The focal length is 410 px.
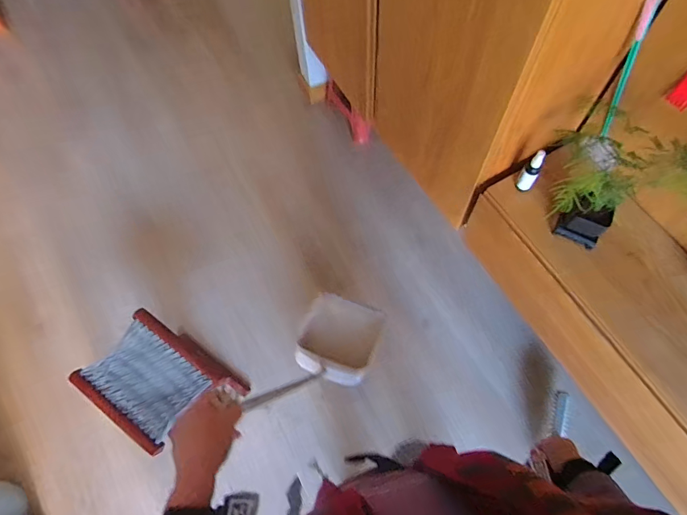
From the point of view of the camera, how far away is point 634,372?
2.667 ft

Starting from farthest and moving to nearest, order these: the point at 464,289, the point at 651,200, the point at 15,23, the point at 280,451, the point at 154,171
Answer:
the point at 15,23 > the point at 154,171 > the point at 464,289 > the point at 280,451 > the point at 651,200

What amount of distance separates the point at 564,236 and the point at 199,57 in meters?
1.945

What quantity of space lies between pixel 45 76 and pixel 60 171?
1.903 feet

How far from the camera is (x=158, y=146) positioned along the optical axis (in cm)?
188.8

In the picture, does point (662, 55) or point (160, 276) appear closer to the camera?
point (662, 55)

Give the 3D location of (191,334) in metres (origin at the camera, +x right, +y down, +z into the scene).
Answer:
(-0.506, 0.262, 1.438)

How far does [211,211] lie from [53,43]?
1.272m

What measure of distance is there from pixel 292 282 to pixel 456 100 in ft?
3.069

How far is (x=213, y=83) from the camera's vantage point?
205.4 cm

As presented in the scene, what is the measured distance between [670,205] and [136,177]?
1.865m

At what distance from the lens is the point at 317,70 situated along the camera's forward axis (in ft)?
5.695

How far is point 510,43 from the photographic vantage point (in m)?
0.730

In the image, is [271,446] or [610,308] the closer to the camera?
[610,308]

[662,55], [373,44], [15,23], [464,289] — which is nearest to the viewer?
[662,55]

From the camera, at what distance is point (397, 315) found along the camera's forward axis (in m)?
1.391

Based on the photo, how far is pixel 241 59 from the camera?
6.830ft

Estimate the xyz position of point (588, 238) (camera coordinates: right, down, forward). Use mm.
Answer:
(578, -45, 903)

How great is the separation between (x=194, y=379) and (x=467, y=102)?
958 millimetres

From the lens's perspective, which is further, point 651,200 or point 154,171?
point 154,171

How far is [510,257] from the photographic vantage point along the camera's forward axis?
1.018 m

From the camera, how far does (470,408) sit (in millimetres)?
1240

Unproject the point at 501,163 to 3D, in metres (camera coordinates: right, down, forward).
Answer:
(0.400, -0.236, 0.990)
